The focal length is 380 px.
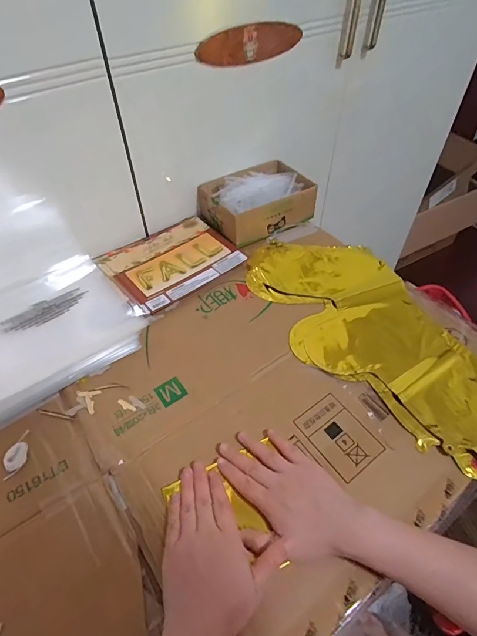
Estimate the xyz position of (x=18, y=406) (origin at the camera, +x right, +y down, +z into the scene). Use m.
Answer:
(-0.271, 0.109, 0.468)

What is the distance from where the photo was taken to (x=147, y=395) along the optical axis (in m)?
0.483

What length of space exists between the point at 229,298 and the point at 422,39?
34.19 inches

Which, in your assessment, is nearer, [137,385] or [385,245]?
[137,385]

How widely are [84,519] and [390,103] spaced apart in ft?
3.951

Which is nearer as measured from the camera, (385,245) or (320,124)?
(320,124)

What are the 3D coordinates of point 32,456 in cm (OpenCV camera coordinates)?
(-23.5, 15.8, 43.2)

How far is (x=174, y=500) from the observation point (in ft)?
1.293

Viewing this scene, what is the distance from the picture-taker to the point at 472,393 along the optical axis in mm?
479

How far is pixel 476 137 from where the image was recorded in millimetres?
2239

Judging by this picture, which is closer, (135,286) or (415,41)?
(135,286)

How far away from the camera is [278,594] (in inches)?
13.92

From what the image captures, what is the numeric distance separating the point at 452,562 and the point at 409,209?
3.903 ft

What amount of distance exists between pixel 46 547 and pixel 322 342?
39.3 centimetres

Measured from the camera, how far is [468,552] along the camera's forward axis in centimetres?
33.4

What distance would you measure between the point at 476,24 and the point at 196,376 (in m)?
1.038

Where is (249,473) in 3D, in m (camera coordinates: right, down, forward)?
(0.012, 0.168, 0.409)

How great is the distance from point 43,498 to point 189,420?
0.563ft

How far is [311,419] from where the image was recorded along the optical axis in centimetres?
46.3

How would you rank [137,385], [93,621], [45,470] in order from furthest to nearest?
[137,385] > [45,470] > [93,621]

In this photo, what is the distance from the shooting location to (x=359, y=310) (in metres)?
0.563

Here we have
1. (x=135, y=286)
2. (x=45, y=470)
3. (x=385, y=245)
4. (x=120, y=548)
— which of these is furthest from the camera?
(x=385, y=245)

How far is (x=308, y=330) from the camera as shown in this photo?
541mm
